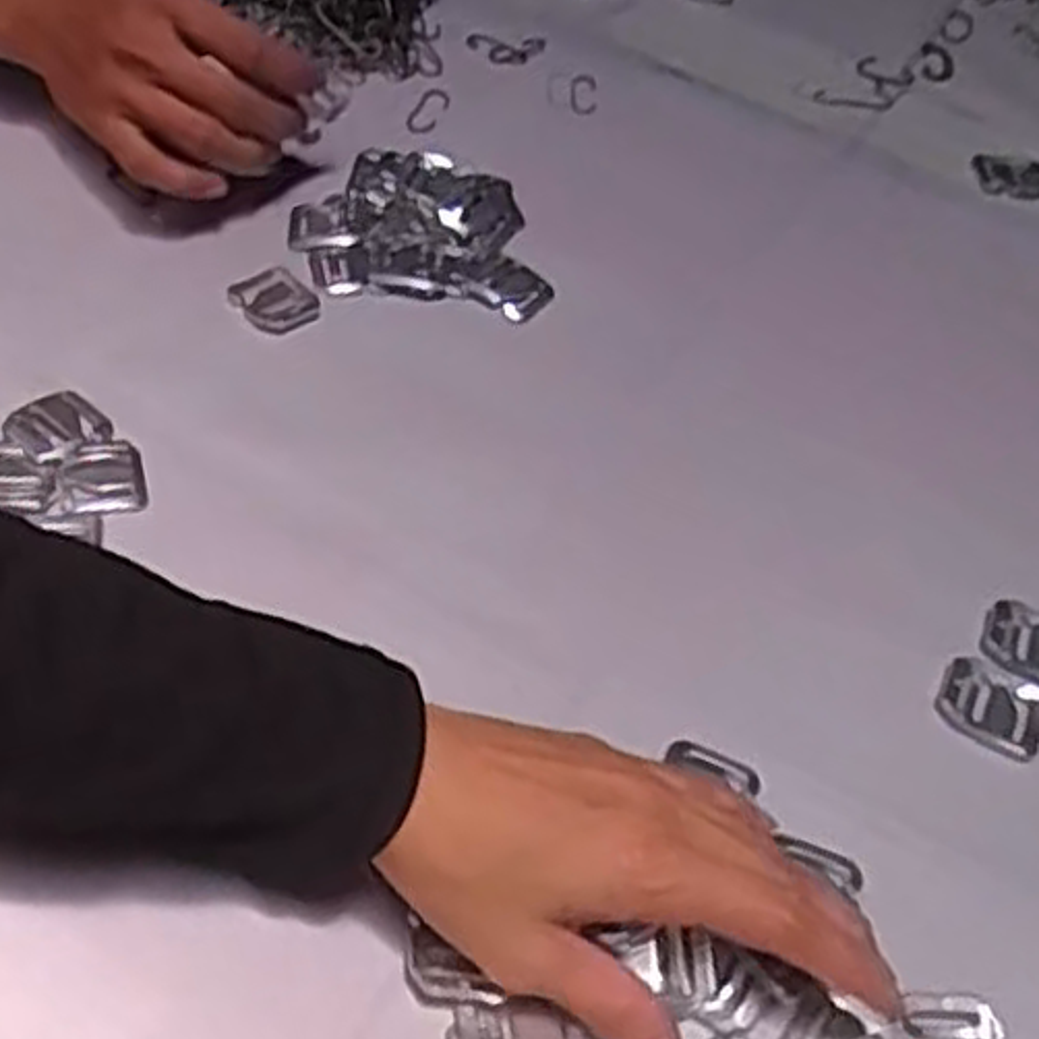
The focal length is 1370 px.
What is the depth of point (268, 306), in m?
0.57
